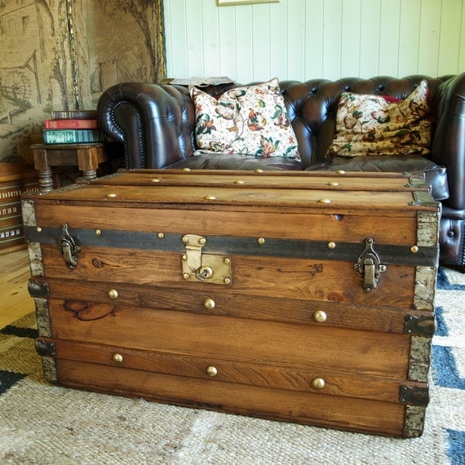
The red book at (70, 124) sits 301.2 cm from the camera.
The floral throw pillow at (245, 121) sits 302.6 cm from the camera.
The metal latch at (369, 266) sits 181.0 cm from the camera.
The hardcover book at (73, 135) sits 301.2 cm from the camera.
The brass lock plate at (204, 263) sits 190.2 cm from the camera.
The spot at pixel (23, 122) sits 340.4 cm from the camera.
